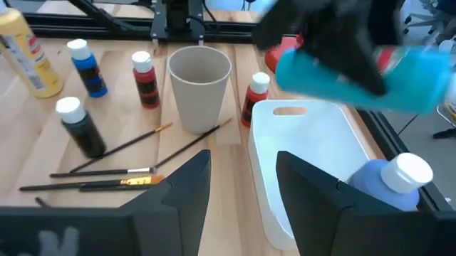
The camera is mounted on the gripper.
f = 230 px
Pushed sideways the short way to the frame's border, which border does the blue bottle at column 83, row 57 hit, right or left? Left.
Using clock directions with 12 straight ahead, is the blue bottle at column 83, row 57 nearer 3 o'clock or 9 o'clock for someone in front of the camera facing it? 3 o'clock.
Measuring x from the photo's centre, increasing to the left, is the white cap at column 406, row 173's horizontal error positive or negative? Negative.
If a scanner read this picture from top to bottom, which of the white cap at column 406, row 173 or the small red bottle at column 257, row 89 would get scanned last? The white cap.
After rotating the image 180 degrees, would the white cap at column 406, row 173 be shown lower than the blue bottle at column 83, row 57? No.
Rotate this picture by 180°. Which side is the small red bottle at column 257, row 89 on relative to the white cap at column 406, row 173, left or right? Right.
